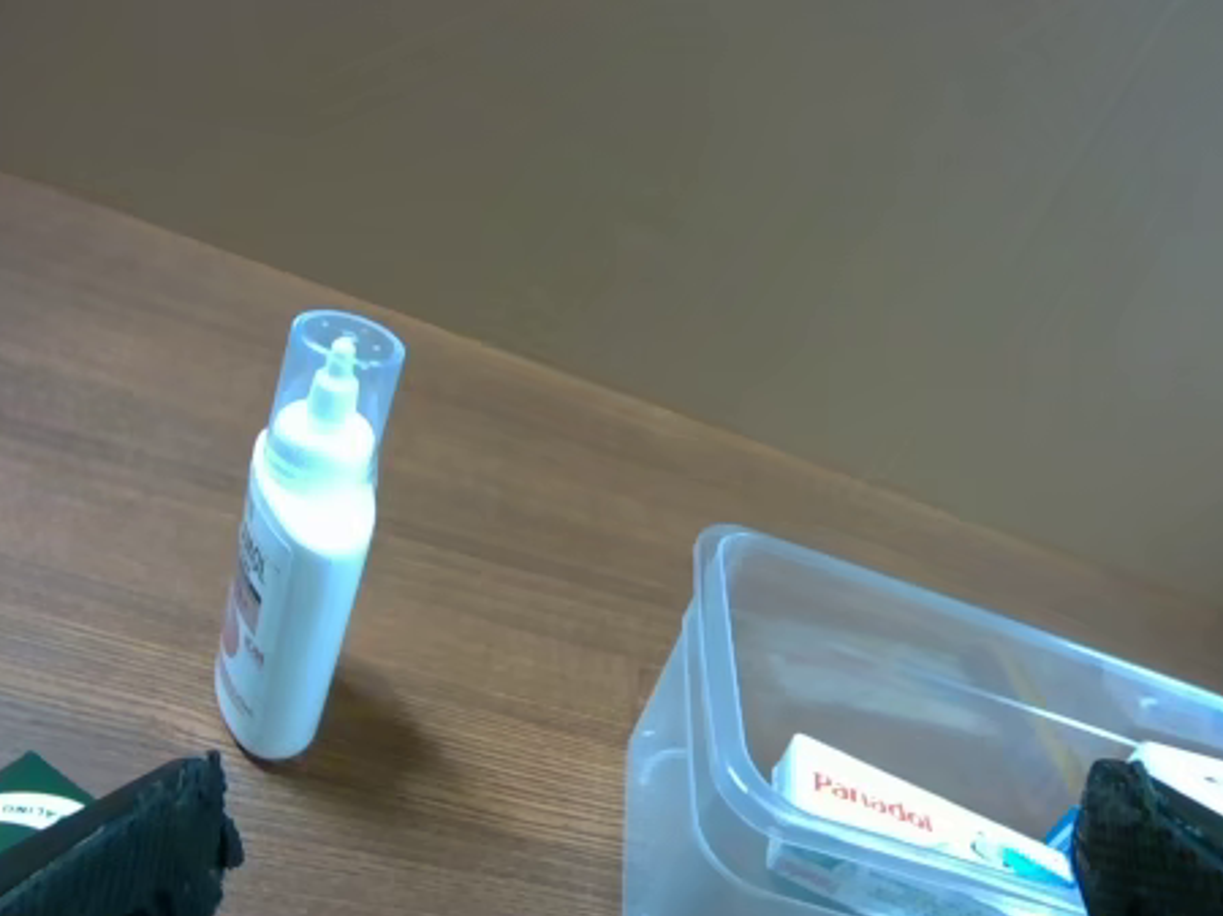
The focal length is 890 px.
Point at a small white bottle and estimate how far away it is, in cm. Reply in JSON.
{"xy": [308, 520], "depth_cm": 23.5}
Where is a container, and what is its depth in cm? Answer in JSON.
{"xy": [832, 653], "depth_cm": 34.4}
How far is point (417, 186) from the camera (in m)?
0.55
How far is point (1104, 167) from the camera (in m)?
0.55
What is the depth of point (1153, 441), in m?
0.66
